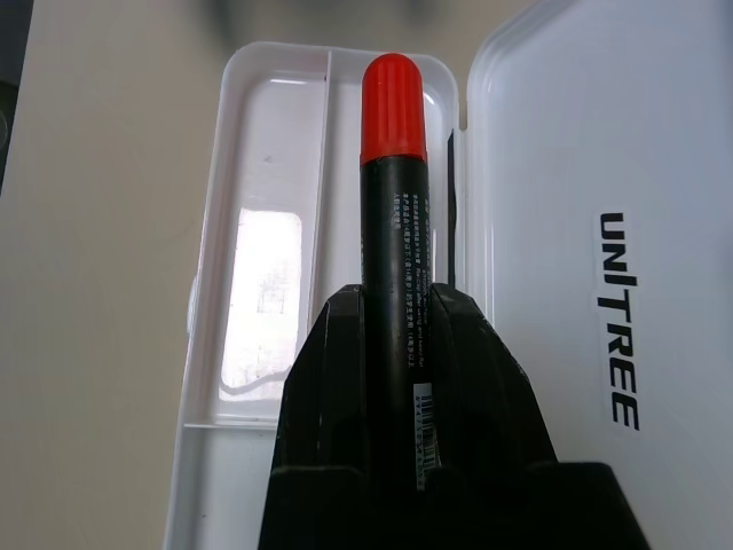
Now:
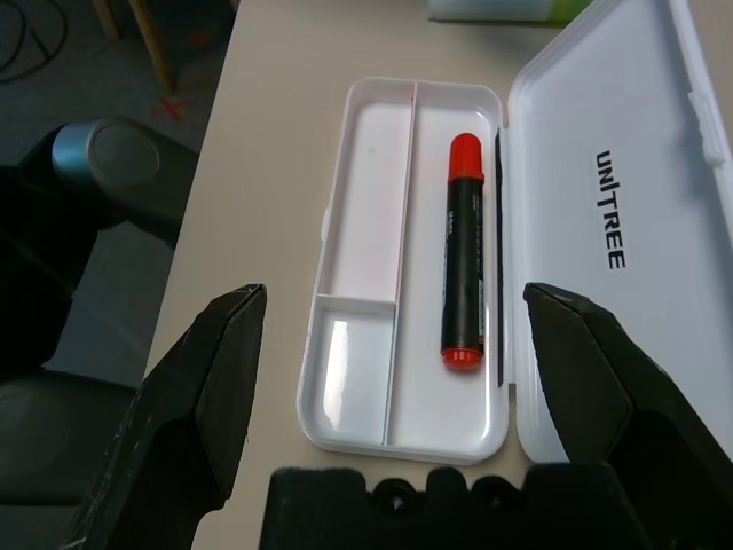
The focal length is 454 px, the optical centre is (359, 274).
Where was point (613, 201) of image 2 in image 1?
[624, 306]
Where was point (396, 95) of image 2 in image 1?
[302, 67]
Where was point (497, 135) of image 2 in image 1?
[451, 139]
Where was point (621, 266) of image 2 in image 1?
[632, 425]
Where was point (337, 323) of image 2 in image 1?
[224, 446]
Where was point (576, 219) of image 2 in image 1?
[563, 312]
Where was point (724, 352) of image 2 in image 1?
out of view
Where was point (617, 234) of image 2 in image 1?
[629, 367]
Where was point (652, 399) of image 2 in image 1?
on the gripper
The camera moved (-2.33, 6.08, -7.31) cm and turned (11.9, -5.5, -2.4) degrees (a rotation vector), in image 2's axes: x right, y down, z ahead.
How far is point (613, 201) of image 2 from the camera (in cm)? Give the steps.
Same point in image 1: (624, 306)
Lens distortion: small
With the camera's turn undone = (624, 306) rotated by (-11.9, 5.5, 2.4) degrees = (695, 423)
Disparity in y = 423 − 201 = 222 px
Pixels from centre = 423 − 274 = 149 px
Depth = (focal length × move down − pixels from centre × move ahead) ÷ disparity = (454 × 6.08 − 149 × (-7.31)) ÷ 222 = (2760.32 − (-1089.19)) ÷ 222 = 3849.51 ÷ 222 = 17.3 cm
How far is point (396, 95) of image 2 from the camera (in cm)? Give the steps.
Same point in image 1: (302, 67)
Lens distortion: small
With the camera's turn undone = (302, 67) rotated by (-11.9, 5.5, 2.4) degrees = (355, 172)
Disparity in y = 172 − 95 = 77 px
Pixels from centre = 172 − 274 = -102 px
Depth = (focal length × move down − pixels from centre × move ahead) ÷ disparity = (454 × 6.08 − (-102) × (-7.31)) ÷ 77 = (2760.32 − 745.62) ÷ 77 = 2014.7 ÷ 77 = 26.2 cm
